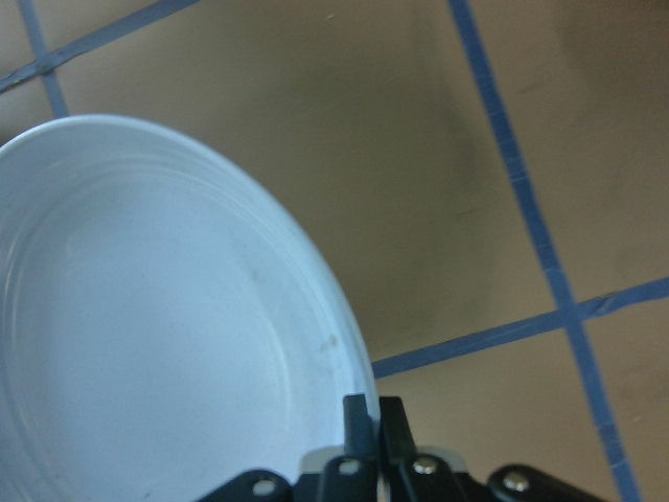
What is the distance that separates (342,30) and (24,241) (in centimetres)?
20.6

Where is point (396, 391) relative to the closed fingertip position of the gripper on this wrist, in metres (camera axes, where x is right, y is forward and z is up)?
(0.022, 0.112, -0.021)

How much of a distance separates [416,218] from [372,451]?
16.0 centimetres

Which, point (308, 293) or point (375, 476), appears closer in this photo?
point (375, 476)

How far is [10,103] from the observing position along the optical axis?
0.306 m

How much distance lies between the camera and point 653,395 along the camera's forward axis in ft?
0.813

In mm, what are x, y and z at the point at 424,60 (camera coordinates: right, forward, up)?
(47, 259, 102)

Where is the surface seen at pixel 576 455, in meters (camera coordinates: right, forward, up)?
(0.127, 0.257, -0.108)

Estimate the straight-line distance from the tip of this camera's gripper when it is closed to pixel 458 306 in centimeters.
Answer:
12.0

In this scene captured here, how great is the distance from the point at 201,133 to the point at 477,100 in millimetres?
156

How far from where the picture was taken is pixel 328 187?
273 millimetres

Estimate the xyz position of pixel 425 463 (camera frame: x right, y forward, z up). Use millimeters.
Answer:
(21, 113, -49)

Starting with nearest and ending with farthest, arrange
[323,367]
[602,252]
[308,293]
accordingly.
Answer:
[323,367]
[308,293]
[602,252]

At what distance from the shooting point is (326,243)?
0.274m

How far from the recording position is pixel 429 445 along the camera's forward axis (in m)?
0.271

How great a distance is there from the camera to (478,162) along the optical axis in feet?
0.844

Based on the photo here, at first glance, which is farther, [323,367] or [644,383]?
[644,383]

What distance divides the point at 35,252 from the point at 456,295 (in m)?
0.225

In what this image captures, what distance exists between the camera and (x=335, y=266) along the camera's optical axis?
275 mm

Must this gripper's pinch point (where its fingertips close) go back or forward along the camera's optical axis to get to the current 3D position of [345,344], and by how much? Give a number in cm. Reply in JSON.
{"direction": "forward", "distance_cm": 5.3}

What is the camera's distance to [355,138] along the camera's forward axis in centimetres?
26.9

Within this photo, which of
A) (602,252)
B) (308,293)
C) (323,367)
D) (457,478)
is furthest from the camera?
(602,252)

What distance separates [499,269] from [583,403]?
0.082 m

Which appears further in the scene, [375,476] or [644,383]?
[644,383]

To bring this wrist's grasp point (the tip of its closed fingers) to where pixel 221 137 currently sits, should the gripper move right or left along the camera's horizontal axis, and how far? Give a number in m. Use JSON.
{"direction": "left", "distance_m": 0.079}

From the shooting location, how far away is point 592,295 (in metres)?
0.251

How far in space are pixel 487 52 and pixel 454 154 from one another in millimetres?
55
